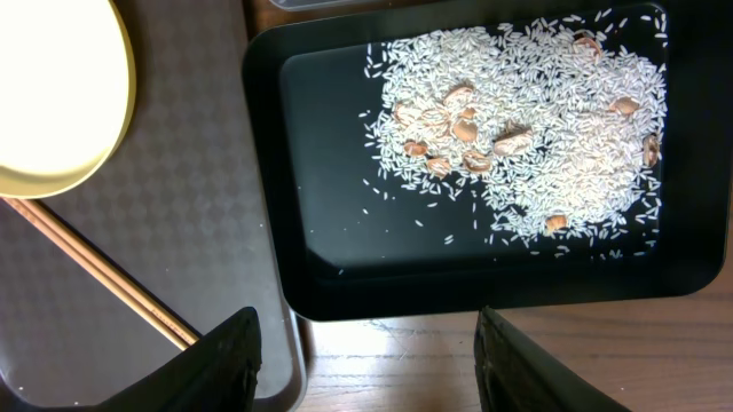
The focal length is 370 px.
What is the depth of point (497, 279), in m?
0.267
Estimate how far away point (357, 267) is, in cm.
28.0
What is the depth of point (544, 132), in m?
0.244
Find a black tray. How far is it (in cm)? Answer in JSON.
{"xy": [309, 87], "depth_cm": 25.3}
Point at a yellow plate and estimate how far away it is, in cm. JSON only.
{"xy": [67, 68], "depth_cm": 26.2}
